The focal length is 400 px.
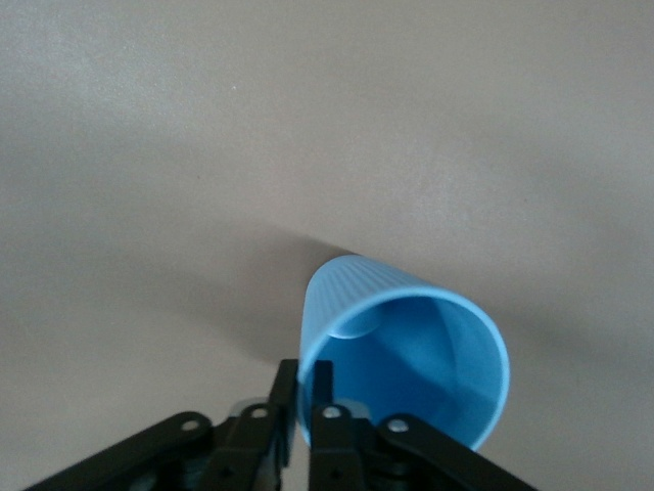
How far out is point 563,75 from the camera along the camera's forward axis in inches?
9.22

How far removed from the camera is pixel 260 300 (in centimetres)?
24.3

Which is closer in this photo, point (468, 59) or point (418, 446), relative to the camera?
point (418, 446)

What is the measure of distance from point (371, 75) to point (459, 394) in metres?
0.17

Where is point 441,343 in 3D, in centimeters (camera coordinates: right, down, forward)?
(5.7, 4.8, 20.2)

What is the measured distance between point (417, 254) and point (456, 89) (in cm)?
10.0

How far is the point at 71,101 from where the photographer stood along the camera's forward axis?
0.705ft

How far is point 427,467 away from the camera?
3.73 inches

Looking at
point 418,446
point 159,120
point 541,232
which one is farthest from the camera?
point 541,232

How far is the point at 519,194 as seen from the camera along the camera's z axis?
0.803ft

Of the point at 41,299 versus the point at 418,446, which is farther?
the point at 41,299

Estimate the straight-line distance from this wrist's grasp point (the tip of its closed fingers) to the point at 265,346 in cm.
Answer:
8.9

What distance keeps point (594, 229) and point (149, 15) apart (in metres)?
0.29

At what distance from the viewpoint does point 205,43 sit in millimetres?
215

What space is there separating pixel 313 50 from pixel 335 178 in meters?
0.07

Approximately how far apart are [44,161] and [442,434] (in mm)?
242

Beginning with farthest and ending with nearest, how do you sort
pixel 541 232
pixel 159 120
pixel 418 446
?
pixel 541 232
pixel 159 120
pixel 418 446

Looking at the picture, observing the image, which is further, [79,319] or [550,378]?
[550,378]

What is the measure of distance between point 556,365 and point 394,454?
0.21 meters

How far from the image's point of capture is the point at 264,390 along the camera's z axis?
0.831 ft

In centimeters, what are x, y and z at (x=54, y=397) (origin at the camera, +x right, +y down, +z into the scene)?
(-17.1, 9.1, 24.3)

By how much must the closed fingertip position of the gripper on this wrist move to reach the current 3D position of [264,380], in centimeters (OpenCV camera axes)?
(-3.2, 2.1, 8.8)

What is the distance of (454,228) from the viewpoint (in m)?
0.24

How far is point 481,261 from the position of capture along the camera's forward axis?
0.821 ft

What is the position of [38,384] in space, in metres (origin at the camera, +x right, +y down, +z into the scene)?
(-0.179, 0.082, 0.241)

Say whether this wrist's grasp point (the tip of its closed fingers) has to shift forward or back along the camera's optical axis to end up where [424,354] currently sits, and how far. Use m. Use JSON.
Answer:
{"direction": "forward", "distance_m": 0.046}

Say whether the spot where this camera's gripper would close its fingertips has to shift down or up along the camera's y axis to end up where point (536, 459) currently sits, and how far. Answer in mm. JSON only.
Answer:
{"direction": "down", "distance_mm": 87}
